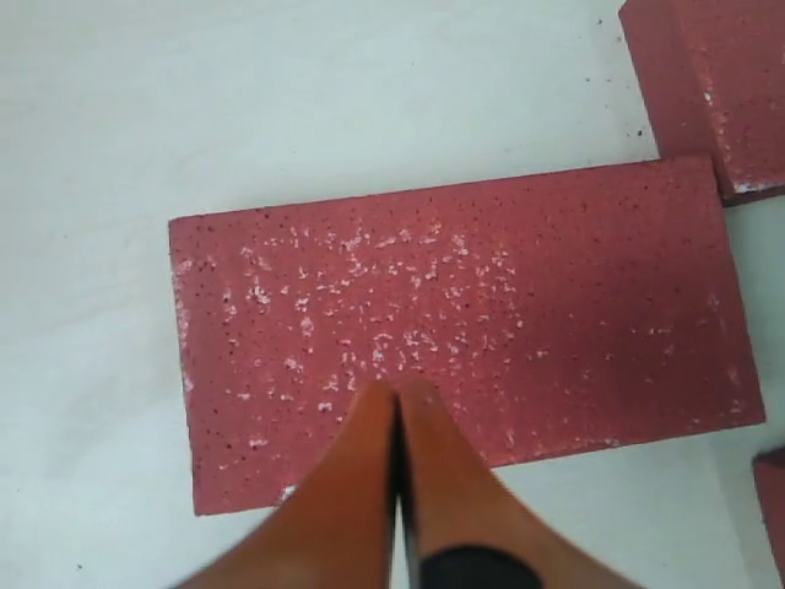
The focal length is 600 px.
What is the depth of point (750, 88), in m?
0.277
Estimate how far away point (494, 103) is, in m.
0.319
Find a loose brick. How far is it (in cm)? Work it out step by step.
Location: (454, 331)
Edges: (183, 368), (740, 300)
Size in the image = √((740 − 183)² + (368 − 300)²) = 561 px
Physical size ≈ 23.5 cm
Distance = focal length × physical size ÷ size in the image = 600 × 23.5 ÷ 561 = 25.1 cm
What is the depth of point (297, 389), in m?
0.243
